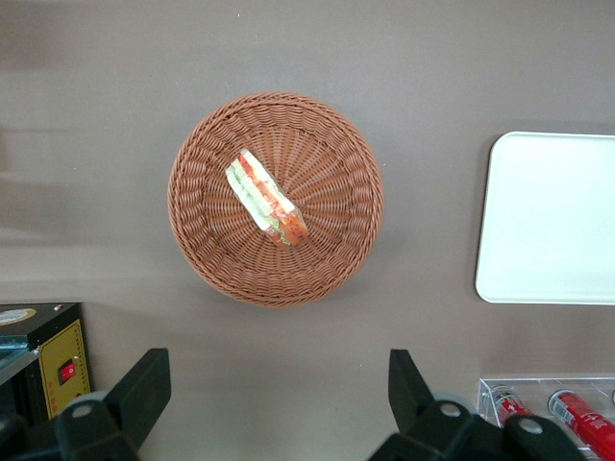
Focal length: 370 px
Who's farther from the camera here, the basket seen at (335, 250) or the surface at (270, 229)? the basket seen at (335, 250)
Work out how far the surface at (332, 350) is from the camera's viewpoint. roughly 611 mm
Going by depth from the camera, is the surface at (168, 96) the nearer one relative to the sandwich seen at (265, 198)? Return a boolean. false
